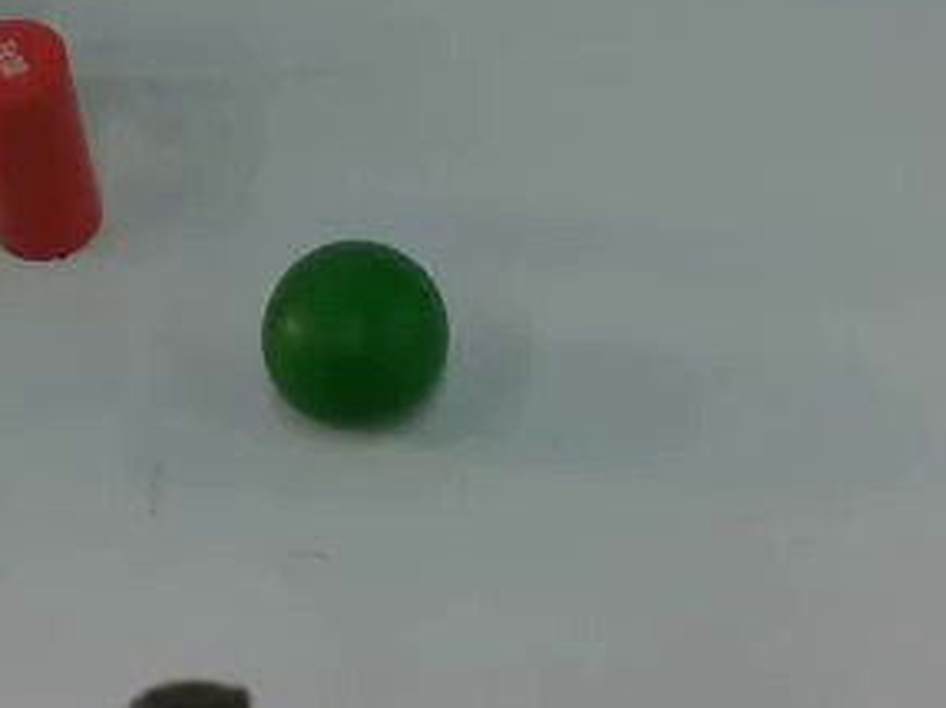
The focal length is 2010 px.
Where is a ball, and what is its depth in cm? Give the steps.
Position in the image: (352, 332)
Edges: (262, 334), (448, 334)
Size in pixels = 448 - 262 = 186 px
Actual size ~ 4.1 cm
Distance = focal length * actual size / size in pixels = 2010 * 4.1 / 186 = 44.3 cm
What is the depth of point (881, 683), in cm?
41.5
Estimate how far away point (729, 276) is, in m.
0.487
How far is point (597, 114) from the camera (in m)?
0.525
